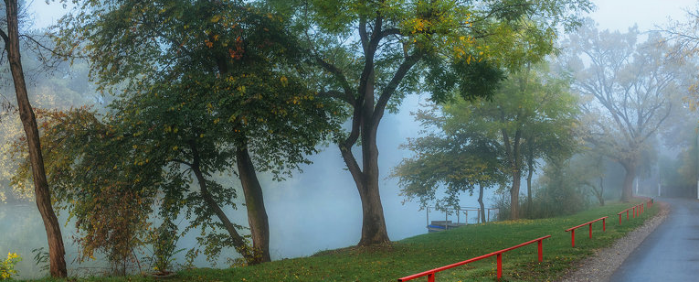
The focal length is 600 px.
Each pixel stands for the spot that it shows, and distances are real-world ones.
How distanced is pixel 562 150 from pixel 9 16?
30.8 m

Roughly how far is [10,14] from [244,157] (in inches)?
288

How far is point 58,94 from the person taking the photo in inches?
1861

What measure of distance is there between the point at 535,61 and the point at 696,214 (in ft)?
63.9

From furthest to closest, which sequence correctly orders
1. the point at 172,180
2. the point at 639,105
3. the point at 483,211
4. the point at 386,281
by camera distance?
the point at 639,105 → the point at 483,211 → the point at 172,180 → the point at 386,281

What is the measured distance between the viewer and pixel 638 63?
51.7m

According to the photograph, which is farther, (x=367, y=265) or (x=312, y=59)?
(x=312, y=59)

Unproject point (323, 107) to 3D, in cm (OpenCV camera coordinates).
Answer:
(-70, -93, 1710)

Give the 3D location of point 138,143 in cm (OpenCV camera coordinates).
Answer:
(-510, 8, 1537)

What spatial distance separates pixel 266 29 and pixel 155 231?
595cm

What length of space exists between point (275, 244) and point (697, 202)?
33325 millimetres

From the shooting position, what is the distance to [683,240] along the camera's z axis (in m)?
17.7

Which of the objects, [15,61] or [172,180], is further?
[172,180]

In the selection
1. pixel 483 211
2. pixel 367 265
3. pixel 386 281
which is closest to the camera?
pixel 386 281

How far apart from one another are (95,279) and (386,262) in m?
6.98

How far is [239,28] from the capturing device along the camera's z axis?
1587 cm

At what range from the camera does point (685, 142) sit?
228 ft

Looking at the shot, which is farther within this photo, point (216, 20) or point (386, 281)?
point (216, 20)

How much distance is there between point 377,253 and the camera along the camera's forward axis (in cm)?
1765

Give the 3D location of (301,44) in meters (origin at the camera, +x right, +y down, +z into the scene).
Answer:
(-1.37, -2.87, 18.33)

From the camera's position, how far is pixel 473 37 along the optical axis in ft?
50.6

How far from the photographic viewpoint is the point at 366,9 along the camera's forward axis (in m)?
15.7

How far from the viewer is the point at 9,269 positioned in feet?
44.9
